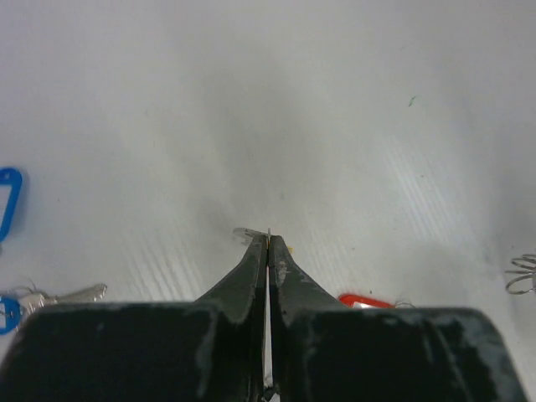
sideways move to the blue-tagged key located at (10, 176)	15.3 cm to the left
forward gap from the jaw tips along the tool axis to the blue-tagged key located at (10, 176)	5.4 cm
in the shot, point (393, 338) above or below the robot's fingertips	below
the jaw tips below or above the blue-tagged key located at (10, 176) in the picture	below
